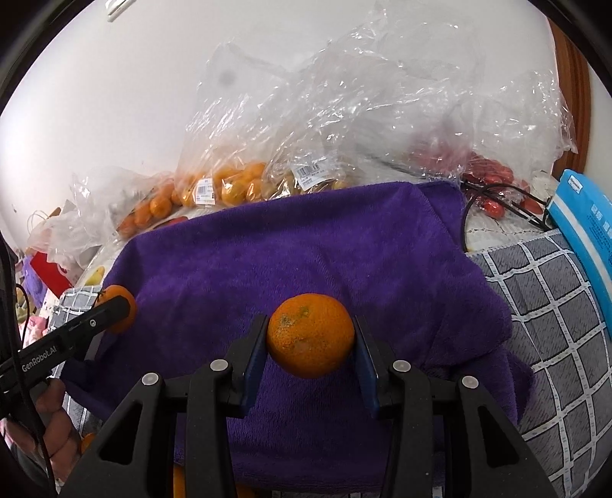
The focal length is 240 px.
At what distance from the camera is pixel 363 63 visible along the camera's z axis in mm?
154

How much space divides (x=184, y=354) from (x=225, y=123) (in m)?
0.28

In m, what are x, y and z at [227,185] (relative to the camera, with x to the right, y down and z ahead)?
(-0.107, -0.096, 0.276)

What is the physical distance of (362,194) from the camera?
0.19m

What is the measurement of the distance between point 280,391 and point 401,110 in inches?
9.17

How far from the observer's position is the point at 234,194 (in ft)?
0.91

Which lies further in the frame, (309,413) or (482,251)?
(482,251)

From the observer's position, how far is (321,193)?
203mm

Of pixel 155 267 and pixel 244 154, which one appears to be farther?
pixel 244 154

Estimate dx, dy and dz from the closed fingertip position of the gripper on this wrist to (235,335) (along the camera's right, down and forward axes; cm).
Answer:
(-5.3, 1.5, 2.4)

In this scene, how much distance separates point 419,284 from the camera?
0.15m

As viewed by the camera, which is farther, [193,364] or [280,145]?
[280,145]

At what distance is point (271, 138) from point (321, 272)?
198mm

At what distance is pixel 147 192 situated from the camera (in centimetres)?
31.5

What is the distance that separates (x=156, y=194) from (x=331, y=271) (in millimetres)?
354

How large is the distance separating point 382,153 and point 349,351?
196 millimetres

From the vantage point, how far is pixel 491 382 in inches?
2.84

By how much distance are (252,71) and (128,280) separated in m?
0.28

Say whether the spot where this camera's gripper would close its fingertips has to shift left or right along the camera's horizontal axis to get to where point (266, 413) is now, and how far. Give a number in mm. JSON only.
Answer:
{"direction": "left", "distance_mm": 26}

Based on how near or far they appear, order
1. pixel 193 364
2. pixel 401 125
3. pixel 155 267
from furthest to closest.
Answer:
pixel 155 267 > pixel 401 125 > pixel 193 364

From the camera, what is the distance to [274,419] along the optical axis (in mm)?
108

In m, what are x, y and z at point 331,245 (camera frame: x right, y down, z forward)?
(0.017, -0.013, 0.194)

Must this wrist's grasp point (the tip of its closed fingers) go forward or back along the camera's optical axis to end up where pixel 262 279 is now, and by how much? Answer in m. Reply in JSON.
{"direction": "forward", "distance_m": 0.057}

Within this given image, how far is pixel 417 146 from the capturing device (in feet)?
0.63

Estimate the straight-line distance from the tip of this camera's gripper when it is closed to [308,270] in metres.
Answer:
0.06

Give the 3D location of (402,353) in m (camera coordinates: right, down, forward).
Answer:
(0.052, 0.052, 0.119)

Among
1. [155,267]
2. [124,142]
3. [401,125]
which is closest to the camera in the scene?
[401,125]
